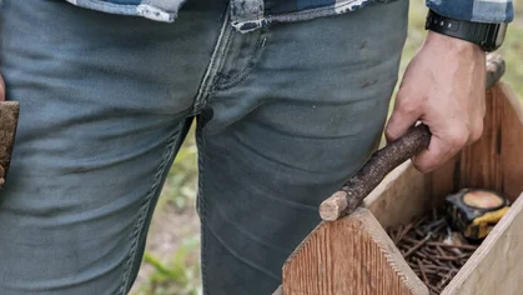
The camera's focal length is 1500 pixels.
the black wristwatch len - 0.08 metres
